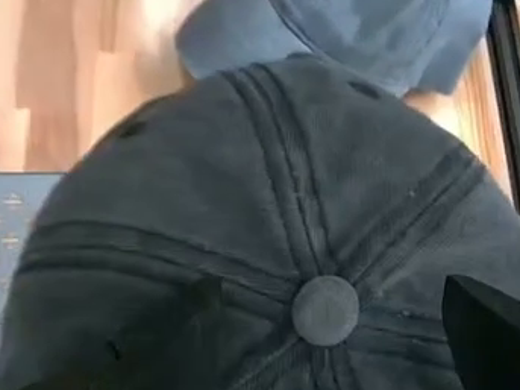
The crown button lies roughly 0.007m from the fingertips.
